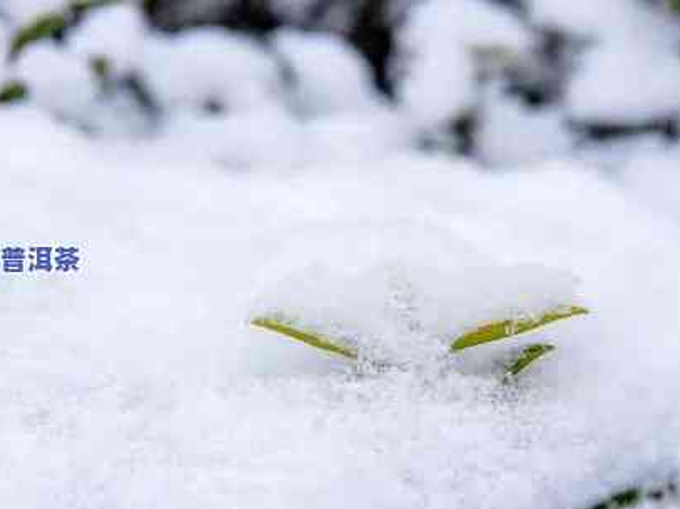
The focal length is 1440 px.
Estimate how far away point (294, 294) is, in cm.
33.5
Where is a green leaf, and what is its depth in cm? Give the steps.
Position in the image: (513, 327)
Opposite edges: (451, 344), (585, 309)
Span in pixels = sqrt((585 - 451)^2 + (344 - 309)^2) = 138 px
Actual span: about 3.1 cm
Distance from the camera = focal length * actual span / span in pixels = 1440 * 3.1 / 138 = 32.3 cm
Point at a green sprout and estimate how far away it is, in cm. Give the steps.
Position in the image: (456, 346)
Opposite edges: (256, 326), (587, 312)
Span in pixels = sqrt((587 - 256)^2 + (326 - 312)^2) = 331 px
Actual span: about 7.5 cm
Distance from the camera = focal length * actual span / span in pixels = 1440 * 7.5 / 331 = 32.6 cm
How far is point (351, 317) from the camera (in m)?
0.332
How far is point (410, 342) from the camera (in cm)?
33.0
